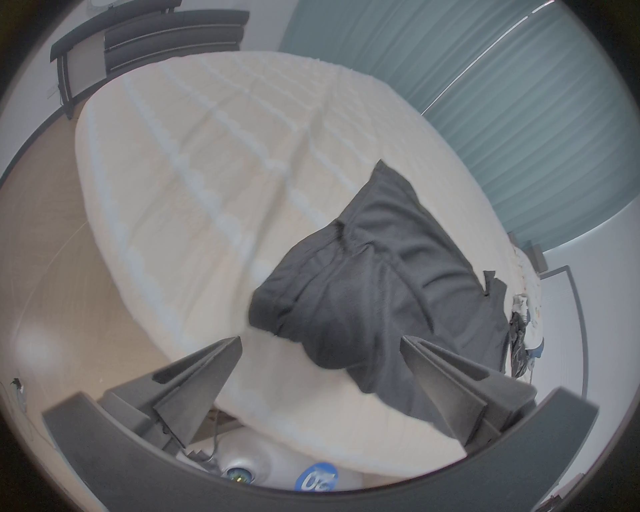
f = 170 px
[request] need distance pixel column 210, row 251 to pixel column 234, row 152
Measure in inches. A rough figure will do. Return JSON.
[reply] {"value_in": 4}
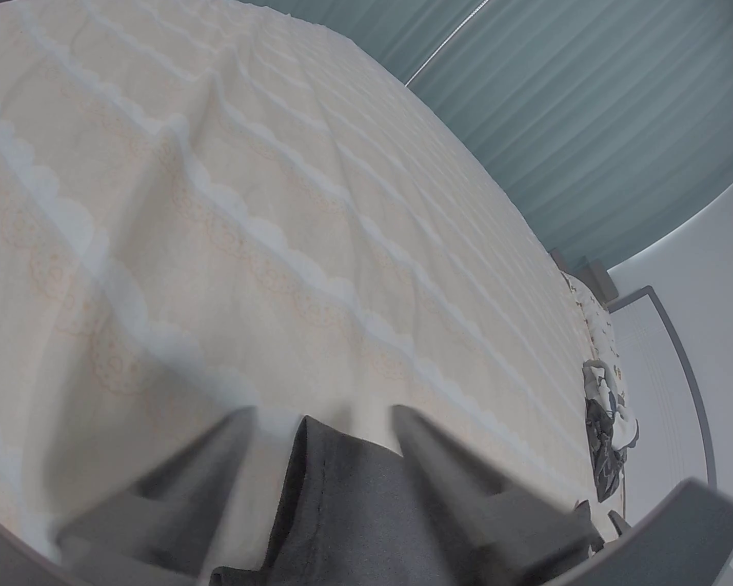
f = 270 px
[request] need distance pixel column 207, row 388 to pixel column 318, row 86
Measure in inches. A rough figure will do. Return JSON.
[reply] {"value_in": 15}
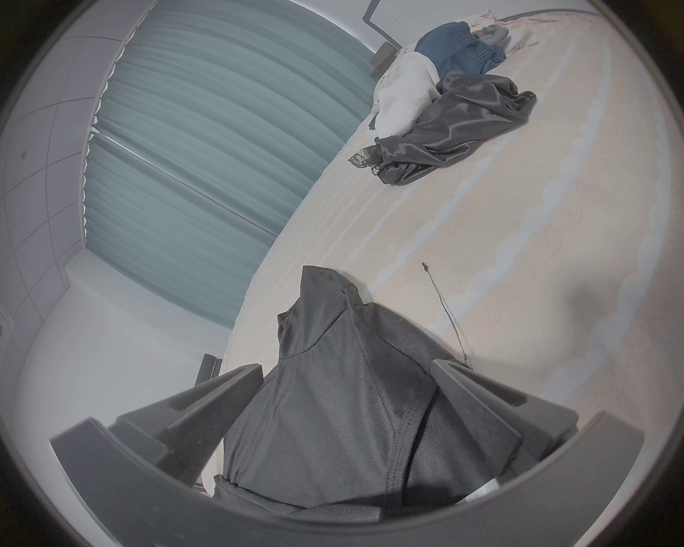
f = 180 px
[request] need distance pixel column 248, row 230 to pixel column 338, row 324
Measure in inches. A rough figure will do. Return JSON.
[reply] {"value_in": 65}
